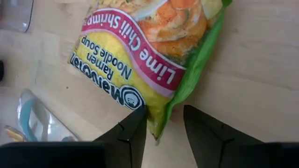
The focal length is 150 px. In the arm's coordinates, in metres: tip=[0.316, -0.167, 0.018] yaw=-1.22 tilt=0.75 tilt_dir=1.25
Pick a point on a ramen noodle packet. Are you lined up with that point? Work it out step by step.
Ramen noodle packet: at (140, 52)
Where the gripper would land, going straight down: (164, 110)
Error right in the picture: about -0.004 m
Error up in the picture: about 0.039 m
Picture right, in the arm's axes = (cos(yaw), sin(yaw)) = (cos(-1.22), sin(-1.22)) = (0.344, -0.939)
Picture up, in the arm's axes = (-sin(yaw), cos(yaw)) = (0.939, 0.344)
Move = error right * picture right + error up * picture up = -0.004 * (0.344, -0.939) + 0.039 * (0.939, 0.344) = (0.035, 0.017) m
Target = tip + move = (0.316, -0.167) + (0.035, 0.017) = (0.351, -0.150) m
Length of the move = sqrt(0.035^2 + 0.017^2) = 0.039 m
Lined up (within 0.02 m)? 0.039 >= 0.02, so no
